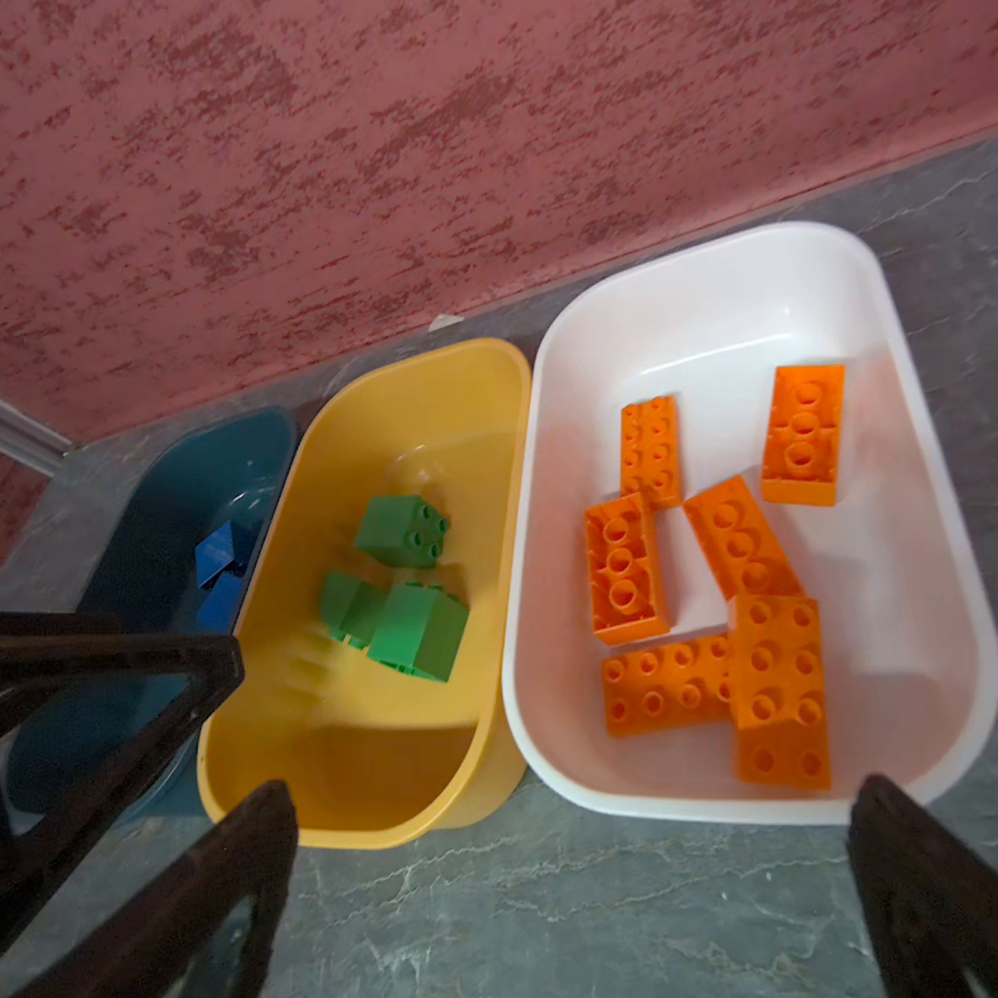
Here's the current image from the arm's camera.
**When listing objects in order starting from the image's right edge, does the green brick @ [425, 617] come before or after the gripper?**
after

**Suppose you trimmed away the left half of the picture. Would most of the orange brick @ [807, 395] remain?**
yes

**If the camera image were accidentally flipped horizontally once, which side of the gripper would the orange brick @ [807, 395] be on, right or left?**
left

